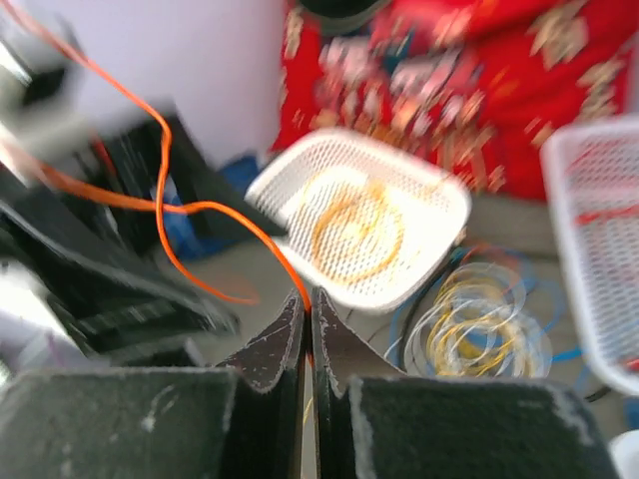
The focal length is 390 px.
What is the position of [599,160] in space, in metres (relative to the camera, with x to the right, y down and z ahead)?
(0.388, -0.115, 0.536)

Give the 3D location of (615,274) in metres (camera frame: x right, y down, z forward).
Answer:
(0.381, 0.041, 0.498)

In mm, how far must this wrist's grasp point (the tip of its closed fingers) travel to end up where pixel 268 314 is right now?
514

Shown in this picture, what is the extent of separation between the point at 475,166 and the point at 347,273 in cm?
26.3

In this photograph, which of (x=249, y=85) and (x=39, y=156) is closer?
(x=39, y=156)

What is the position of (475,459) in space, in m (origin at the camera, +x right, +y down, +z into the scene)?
(0.012, 0.017, 0.030)

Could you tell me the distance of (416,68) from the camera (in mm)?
590

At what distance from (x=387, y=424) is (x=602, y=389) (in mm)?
543

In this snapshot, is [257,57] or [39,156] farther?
[257,57]

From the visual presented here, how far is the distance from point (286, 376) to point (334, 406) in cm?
2.7

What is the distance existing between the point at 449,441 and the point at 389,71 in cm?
66.3

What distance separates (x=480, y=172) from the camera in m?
0.609

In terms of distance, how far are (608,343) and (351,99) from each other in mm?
525

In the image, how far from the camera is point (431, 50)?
54.7 centimetres

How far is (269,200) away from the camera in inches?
28.78

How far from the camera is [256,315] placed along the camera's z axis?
0.653m

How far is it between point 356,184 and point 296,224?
5.38 inches

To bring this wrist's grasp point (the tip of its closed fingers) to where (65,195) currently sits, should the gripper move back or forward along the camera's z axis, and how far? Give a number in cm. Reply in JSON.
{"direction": "forward", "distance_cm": 5.5}

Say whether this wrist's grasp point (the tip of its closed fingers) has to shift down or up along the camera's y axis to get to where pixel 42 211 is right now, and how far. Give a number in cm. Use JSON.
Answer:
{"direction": "up", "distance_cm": 3.4}

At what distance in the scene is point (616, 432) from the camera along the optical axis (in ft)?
1.376

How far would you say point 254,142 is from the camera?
36.05 inches

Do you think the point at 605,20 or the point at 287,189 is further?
the point at 287,189

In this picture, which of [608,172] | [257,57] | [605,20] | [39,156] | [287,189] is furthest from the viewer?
[257,57]

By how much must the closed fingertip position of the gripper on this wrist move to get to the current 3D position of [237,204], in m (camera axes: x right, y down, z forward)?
(-0.054, -0.047, 0.125)

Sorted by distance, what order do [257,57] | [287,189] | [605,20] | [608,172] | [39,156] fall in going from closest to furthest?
[39,156], [605,20], [608,172], [287,189], [257,57]

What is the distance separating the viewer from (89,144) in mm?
219

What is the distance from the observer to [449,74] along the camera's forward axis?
56.2cm
